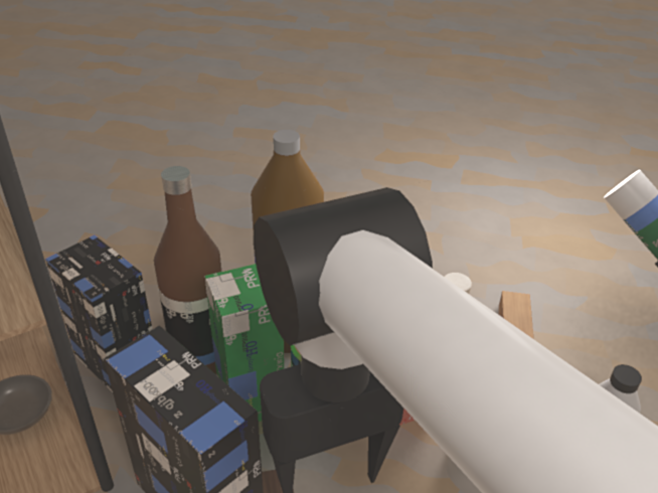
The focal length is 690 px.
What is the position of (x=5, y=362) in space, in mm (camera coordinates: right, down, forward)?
(-422, 152, 912)

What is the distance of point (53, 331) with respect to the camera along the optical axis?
617 mm

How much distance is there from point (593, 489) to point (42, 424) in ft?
2.476

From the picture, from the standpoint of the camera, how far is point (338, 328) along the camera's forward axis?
40.8 centimetres

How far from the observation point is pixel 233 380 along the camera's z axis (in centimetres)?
79.1

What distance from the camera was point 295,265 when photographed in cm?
42.1

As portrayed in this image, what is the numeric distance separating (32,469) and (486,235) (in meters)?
0.753

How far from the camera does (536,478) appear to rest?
254mm

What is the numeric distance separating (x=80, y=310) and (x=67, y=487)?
0.198 metres

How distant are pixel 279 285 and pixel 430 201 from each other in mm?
815

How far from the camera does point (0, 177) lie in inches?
20.34

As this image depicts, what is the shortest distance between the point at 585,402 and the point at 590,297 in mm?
833

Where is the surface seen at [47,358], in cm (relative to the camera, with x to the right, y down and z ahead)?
(-37.0, 14.8, 91.9)

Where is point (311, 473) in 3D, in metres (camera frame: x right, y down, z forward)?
(-0.020, 0.262, 0.800)

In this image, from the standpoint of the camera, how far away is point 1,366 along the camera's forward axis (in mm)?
907

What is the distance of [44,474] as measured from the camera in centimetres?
78.5

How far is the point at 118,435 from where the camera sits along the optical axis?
83.6cm
